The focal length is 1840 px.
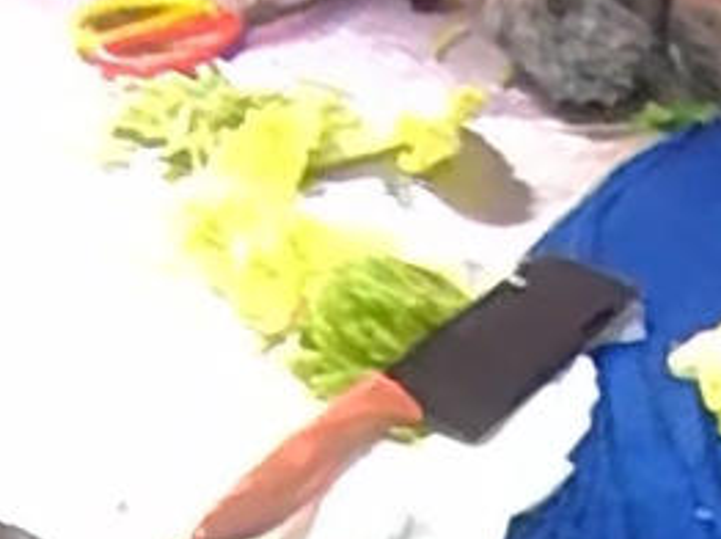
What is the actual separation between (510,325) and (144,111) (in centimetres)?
35.2

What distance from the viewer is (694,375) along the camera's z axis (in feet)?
2.848

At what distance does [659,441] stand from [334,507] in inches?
5.95

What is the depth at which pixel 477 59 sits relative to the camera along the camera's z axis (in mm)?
1178

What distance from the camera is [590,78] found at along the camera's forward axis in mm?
1131

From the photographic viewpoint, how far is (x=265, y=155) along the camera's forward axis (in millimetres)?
1064

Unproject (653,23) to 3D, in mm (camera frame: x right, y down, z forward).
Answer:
(184, -155, 1163)

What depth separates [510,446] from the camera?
2.674 ft

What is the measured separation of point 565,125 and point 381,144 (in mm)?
117

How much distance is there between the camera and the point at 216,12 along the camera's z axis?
4.221 feet

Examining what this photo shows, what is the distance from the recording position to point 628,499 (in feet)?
2.630

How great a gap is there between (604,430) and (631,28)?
1.324 feet

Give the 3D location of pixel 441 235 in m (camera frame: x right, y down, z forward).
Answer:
(0.046, -0.020, 1.053)

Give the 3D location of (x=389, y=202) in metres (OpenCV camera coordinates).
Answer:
(0.017, -0.039, 1.077)

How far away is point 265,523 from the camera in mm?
773

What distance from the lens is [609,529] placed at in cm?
78.4

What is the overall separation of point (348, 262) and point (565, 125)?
0.792 ft
